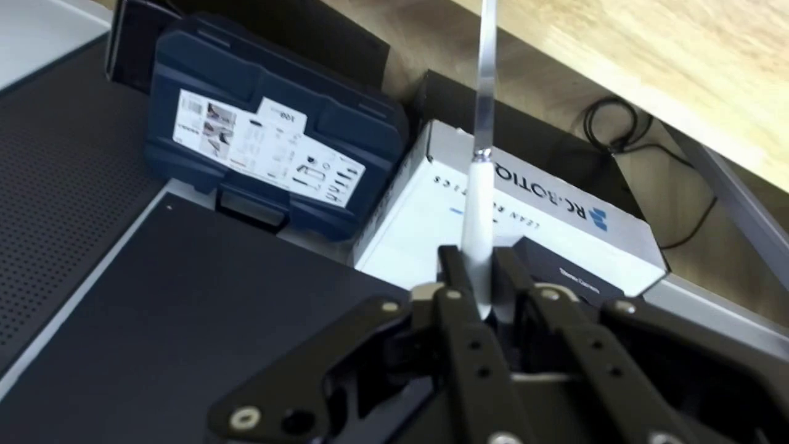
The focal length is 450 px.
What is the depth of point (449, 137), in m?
0.660
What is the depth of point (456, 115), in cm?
92.9
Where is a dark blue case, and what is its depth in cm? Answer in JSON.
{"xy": [214, 62], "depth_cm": 61.7}
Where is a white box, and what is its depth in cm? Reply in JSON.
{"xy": [546, 211], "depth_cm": 64.3}
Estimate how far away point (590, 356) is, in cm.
9.3
